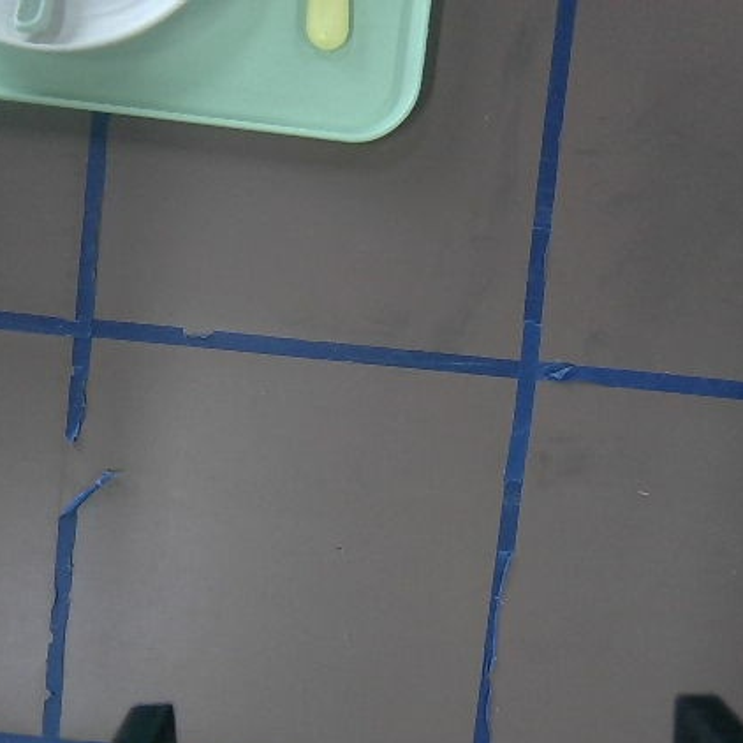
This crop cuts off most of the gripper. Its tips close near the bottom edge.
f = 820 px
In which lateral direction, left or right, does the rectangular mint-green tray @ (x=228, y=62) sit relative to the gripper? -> left
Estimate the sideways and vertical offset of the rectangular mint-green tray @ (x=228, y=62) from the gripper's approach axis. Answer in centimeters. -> left 8.4 centimeters, then up 22.1 centimeters
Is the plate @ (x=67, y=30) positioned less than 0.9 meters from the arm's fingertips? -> yes
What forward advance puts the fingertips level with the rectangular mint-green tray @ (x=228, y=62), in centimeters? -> 29.7 centimeters
